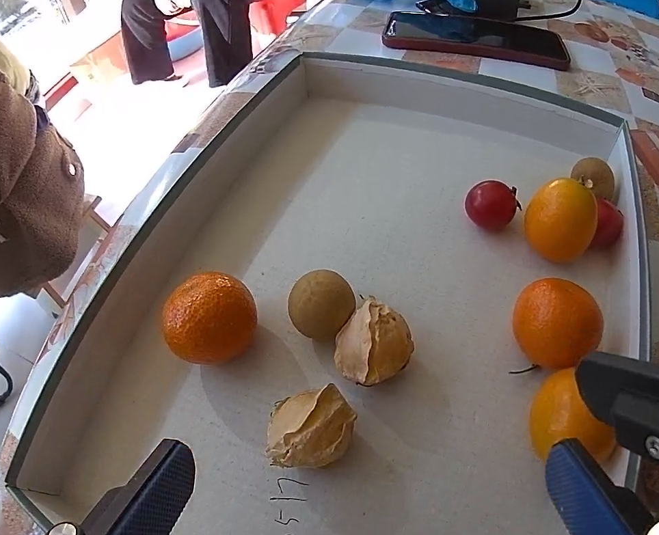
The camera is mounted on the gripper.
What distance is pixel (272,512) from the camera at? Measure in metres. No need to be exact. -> I'd estimate 0.13 m.
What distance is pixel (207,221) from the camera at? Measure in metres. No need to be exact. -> I'd estimate 0.22 m.
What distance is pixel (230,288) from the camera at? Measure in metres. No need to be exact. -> I'd estimate 0.15 m.
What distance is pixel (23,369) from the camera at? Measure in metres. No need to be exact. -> I'd estimate 0.85 m.
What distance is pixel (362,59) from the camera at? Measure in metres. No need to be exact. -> I'd estimate 0.24 m.
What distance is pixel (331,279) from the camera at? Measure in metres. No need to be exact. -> I'd estimate 0.16 m.
